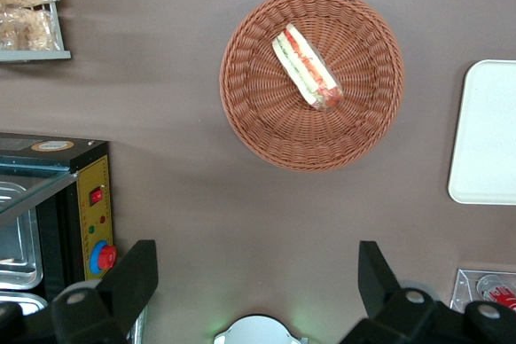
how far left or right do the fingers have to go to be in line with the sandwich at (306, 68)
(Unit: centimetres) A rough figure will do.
right by 4
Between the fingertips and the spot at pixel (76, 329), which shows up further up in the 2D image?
the fingertips
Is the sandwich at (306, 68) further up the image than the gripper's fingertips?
yes
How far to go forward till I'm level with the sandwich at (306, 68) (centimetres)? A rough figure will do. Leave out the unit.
35
